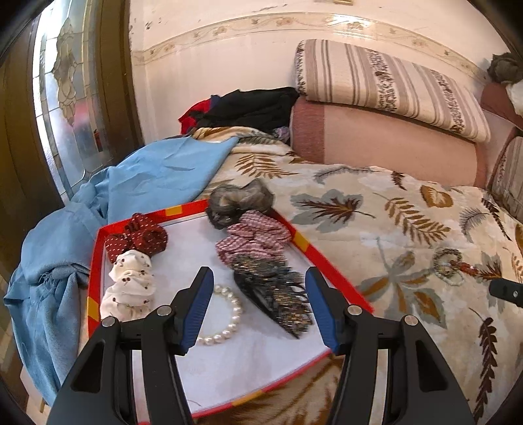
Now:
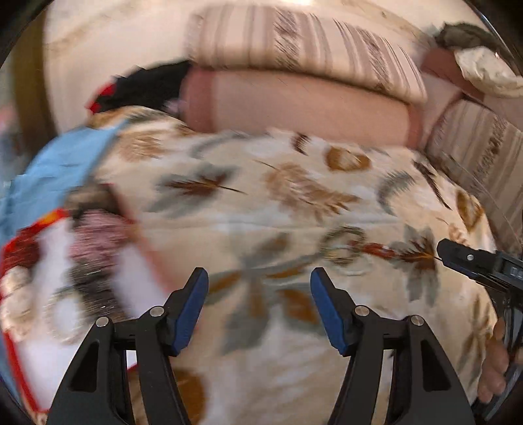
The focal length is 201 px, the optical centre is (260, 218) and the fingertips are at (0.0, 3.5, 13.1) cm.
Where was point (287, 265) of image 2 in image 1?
[415, 275]
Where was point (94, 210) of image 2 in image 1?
[250, 210]
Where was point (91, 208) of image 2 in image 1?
[247, 208]
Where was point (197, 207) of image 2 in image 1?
[340, 224]
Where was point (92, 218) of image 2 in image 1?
[250, 218]
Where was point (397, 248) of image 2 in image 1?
[479, 268]
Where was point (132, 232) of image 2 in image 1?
[292, 237]
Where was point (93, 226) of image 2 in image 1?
[255, 225]
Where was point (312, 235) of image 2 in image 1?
[427, 254]
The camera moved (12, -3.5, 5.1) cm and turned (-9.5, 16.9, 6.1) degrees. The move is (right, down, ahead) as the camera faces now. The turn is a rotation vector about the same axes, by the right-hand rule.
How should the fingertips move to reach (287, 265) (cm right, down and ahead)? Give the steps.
In image 1: (415, 275)
Lens distortion: too large to triangulate
Depth ≈ 22.2 cm
Right of the camera = (x - centre x) · depth / focal length = (287 - 260) · 22.2 / 201 = 3.0 cm
Down from the camera = (y - centre y) · depth / focal length = (265 - 218) · 22.2 / 201 = 5.2 cm
Offset = (right, down, depth) - fingertips = (3.0, 5.2, 22.2) - (0.0, 3.5, 13.1) = (3.0, 1.7, 9.1) cm
If I closed now, would that point be between the fingertips? no
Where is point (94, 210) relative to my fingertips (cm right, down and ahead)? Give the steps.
In image 1: (250, 210)
Lens distortion: too large to triangulate
Depth ≈ 18.4 cm
Right of the camera ≈ -20.4 cm
Down from the camera ≈ -1.1 cm
Offset = (right, down, depth) - fingertips = (-20.4, -1.1, 18.4) - (0.0, 3.5, 13.1) = (-20.4, -4.6, 5.3) cm
If I closed now, would that point be between the fingertips? no
